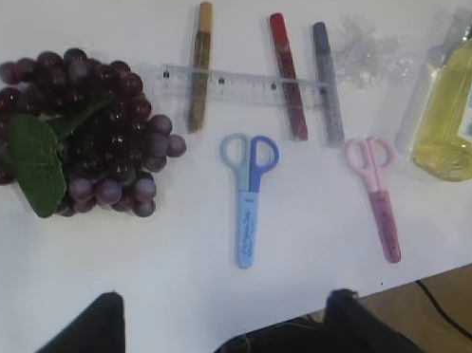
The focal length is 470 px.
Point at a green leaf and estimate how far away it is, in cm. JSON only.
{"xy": [32, 140], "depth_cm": 32.3}
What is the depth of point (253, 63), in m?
0.450
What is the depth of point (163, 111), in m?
0.416
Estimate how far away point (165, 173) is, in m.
0.403
